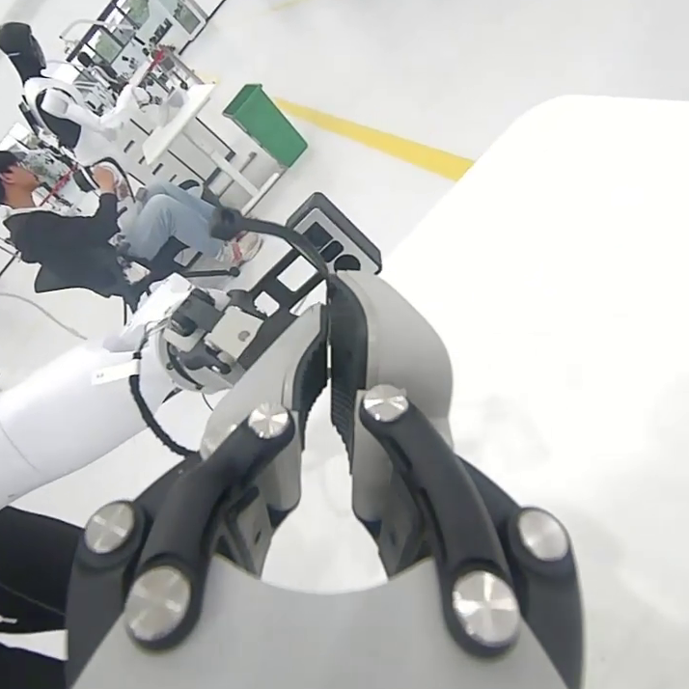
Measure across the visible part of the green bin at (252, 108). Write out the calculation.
True span ≈ 48.4 cm
Opposite edges: (237, 95), (302, 153)
Span in the image = √((302 − 237)² + (153 − 95)²) = 87 px
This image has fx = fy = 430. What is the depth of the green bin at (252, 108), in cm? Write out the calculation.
Depth = focal length × true span ÷ span in the image = 430 × 48.4 ÷ 87 = 239.2 cm
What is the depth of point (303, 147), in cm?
262.2
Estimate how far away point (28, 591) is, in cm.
60.6
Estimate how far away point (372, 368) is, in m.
0.098
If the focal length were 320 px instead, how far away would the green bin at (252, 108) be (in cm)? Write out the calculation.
Depth = focal length × true span ÷ span in the image = 320 × 48.4 ÷ 87 = 178.0 cm
